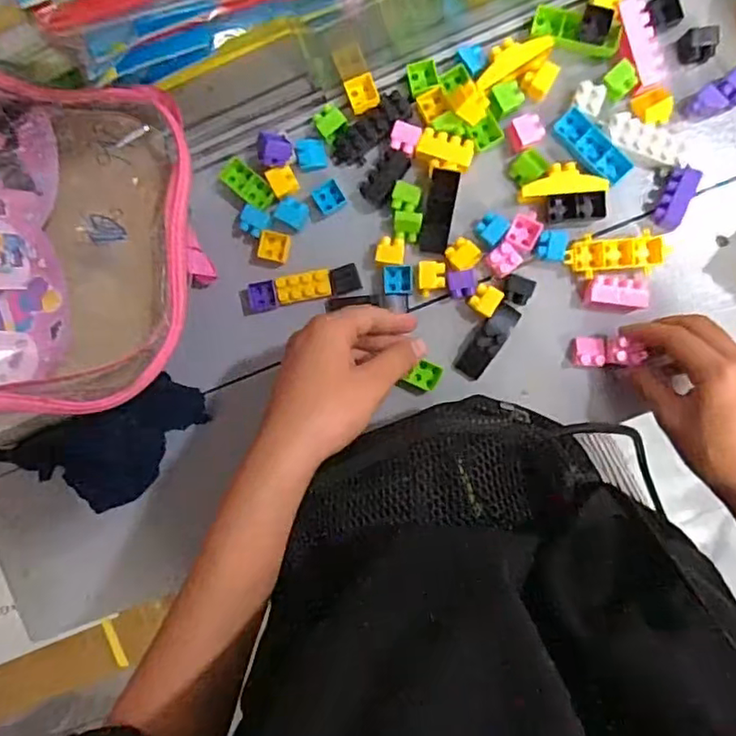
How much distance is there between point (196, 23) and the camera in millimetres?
385

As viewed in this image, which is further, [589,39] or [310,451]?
[589,39]

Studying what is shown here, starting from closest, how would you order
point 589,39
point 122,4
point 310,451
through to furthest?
point 310,451, point 122,4, point 589,39

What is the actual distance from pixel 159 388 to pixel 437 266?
22.6 cm

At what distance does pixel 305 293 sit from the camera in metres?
0.444

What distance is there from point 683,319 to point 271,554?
30.4cm

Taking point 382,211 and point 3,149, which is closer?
point 3,149

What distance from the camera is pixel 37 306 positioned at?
1.235 ft

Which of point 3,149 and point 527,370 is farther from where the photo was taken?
point 527,370

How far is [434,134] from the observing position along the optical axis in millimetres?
429

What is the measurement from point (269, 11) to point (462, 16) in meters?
0.135

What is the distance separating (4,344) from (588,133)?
0.408m

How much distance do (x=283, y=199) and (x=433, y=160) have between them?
4.38 inches

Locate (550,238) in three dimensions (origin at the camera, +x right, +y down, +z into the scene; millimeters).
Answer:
(128, -90, 424)

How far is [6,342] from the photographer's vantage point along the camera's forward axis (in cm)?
36.3

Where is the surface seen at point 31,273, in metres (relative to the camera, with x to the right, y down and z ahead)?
(-0.209, -0.059, 0.377)

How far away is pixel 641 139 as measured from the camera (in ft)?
1.379

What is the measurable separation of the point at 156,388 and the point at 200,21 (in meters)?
0.251

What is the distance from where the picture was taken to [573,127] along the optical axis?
0.431 m

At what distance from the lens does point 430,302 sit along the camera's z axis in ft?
1.466

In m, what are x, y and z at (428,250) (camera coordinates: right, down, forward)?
(0.044, -0.086, 0.443)

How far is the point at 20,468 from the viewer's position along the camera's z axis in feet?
1.477

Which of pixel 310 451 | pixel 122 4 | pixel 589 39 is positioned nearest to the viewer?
pixel 310 451
